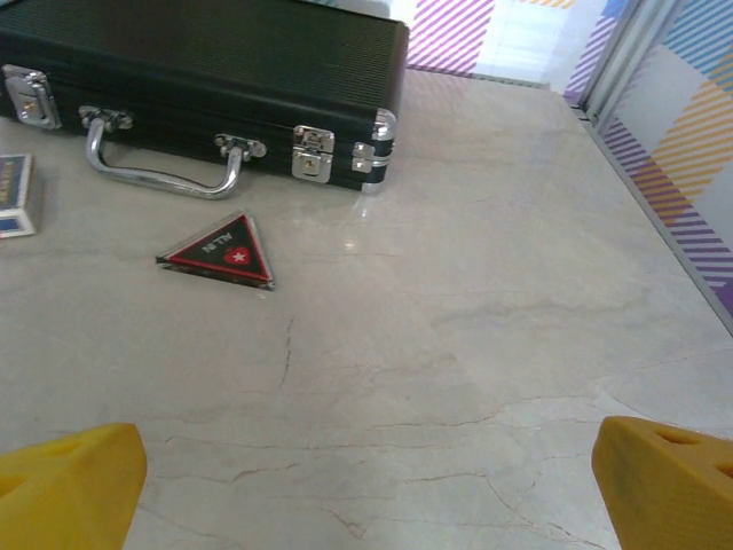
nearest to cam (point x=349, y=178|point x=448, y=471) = point x=448, y=471
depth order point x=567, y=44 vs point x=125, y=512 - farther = point x=567, y=44
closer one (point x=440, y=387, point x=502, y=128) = point x=440, y=387
